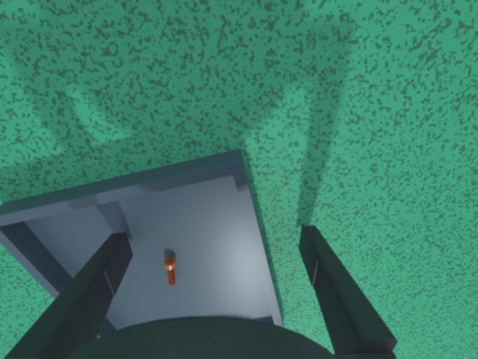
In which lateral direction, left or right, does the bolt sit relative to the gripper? The bolt? left.
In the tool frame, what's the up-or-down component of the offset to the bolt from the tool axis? 2.3 cm down.
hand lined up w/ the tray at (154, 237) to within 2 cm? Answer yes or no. No.
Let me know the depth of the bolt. 13.8 cm, roughly.
